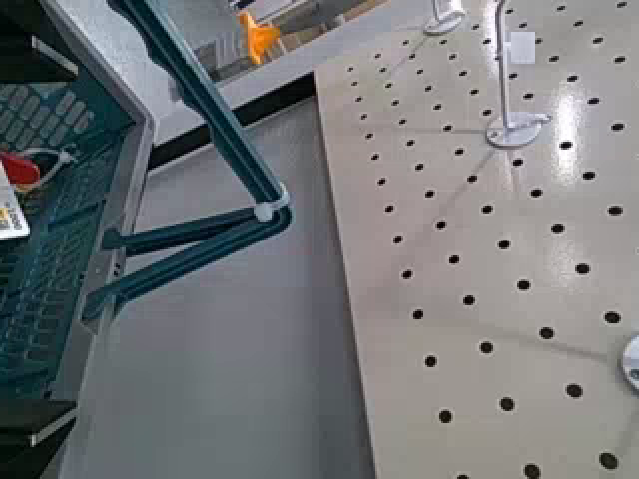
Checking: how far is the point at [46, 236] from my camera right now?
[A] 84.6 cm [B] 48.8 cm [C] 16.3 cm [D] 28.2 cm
D
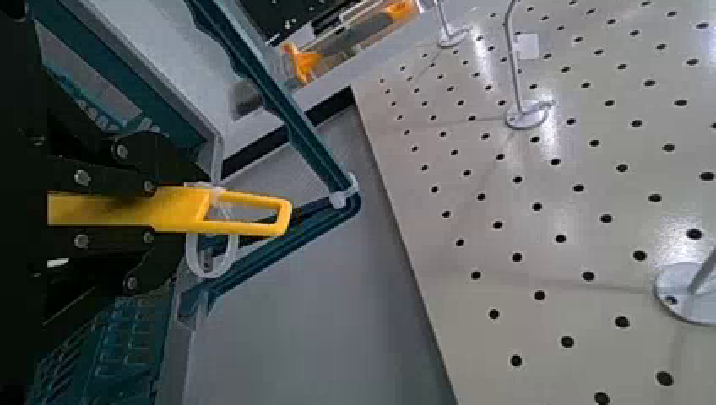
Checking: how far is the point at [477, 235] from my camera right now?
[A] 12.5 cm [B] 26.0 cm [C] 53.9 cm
B
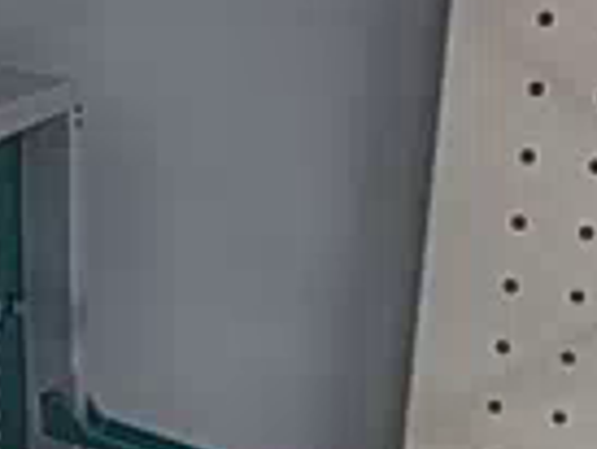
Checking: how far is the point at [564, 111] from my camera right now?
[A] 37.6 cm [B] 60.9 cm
A
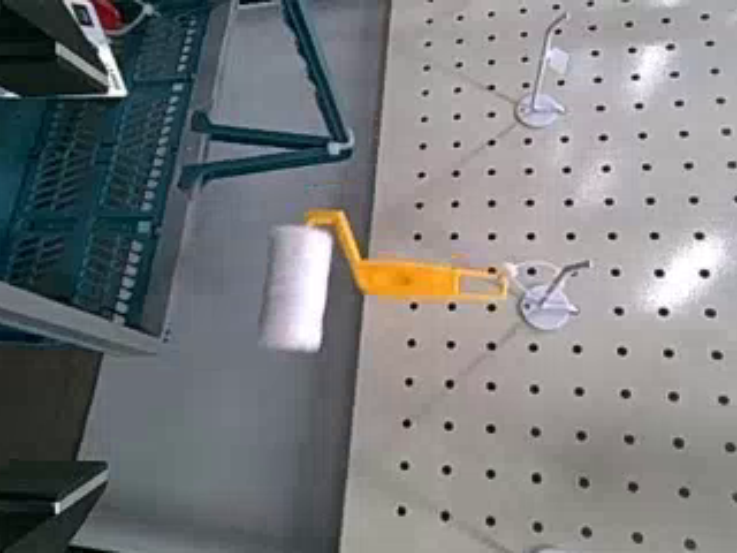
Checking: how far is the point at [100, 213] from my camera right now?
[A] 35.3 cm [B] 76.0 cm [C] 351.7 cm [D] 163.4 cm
A
